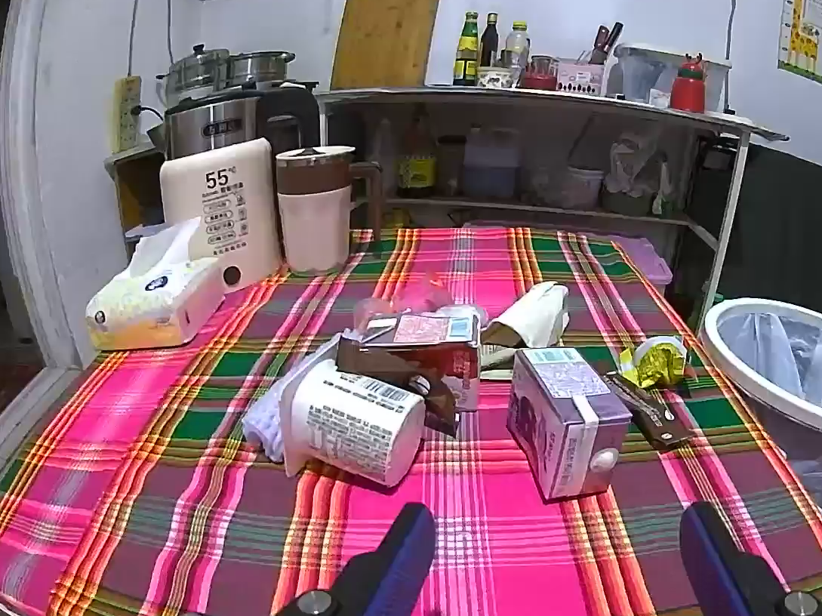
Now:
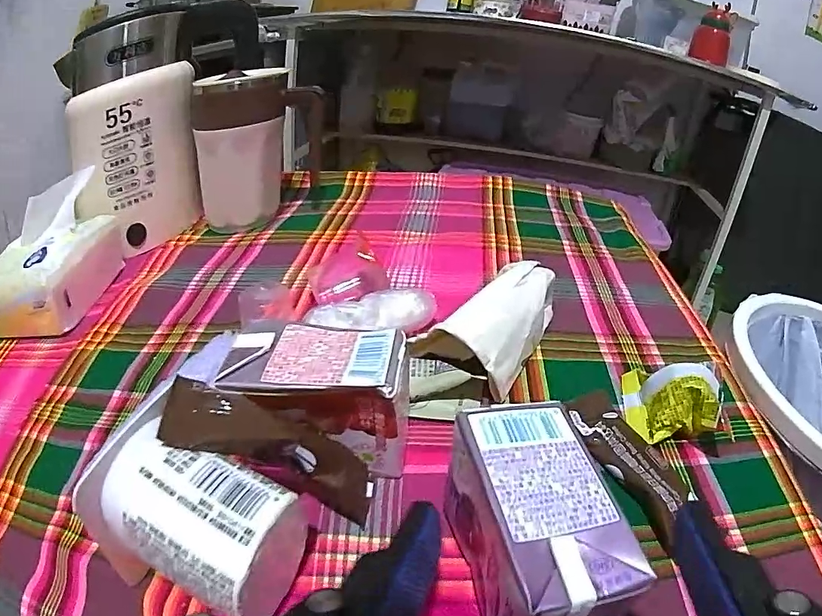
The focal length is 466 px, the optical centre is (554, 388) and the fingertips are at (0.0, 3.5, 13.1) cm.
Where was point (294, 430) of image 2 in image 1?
[417, 369]
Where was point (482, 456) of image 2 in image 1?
[532, 365]
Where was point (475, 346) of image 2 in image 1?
[520, 332]
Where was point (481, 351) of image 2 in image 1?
[524, 335]
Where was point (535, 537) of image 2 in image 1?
[564, 396]
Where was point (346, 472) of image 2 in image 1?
[446, 396]
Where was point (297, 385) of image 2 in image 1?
[418, 343]
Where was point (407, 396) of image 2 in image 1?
[481, 356]
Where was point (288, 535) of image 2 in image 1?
[414, 428]
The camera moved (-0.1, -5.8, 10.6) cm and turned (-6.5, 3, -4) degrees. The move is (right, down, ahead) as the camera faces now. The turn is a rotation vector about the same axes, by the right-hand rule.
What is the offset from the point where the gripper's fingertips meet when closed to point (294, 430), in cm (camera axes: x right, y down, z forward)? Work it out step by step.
In image 1: (417, 369)
Lens distortion: large, but it mostly cancels out here
With the camera's turn undone = (417, 369) rotated by (6.5, -3, 4) degrees = (392, 304)
Parallax in y = 304 - 430 = -126 px
Pixels from centre = 304 - 388 = -84 px
Depth = (focal length × move down - pixels from centre × move ahead) / parallax = (466 × (-5.8) - (-84) × 10.6) / (-126) = (-2702.8 - (-890.4)) / (-126) = -1812.4 / (-126) = 14.4 cm
Right of the camera ≈ -9.1 cm
Down from the camera ≈ 1.5 cm
From the fingertips = (right, down, depth) - fingertips = (-9.1, 1.5, 14.4) - (0.0, 3.5, 13.1) = (-9.1, -2.0, 1.3) cm
Between the fingers? no
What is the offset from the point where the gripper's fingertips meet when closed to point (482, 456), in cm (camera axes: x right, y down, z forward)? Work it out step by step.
In image 1: (532, 365)
Lens distortion: small
With the camera's turn undone = (532, 365) rotated by (6.5, -3, 4) degrees = (511, 309)
Parallax in y = 309 - 456 = -147 px
Pixels from centre = 309 - 388 = -79 px
Depth = (focal length × move down - pixels from centre × move ahead) / parallax = (466 × (-5.8) - (-79) × 10.6) / (-147) = (-2702.8 - (-837.4)) / (-147) = -1865.4 / (-147) = 12.7 cm
Right of the camera = (x - centre x) × depth / focal length = (482 - 554) × 12.7 / 466 = -2.0 cm
Down from the camera = (y - centre y) × depth / focal length = (456 - 388) × 12.7 / 466 = 1.9 cm
From the fingertips = (right, down, depth) - fingertips = (-2.0, 1.9, 12.7) - (0.0, 3.5, 13.1) = (-2.0, -1.6, -0.4) cm
Between the fingers? maybe
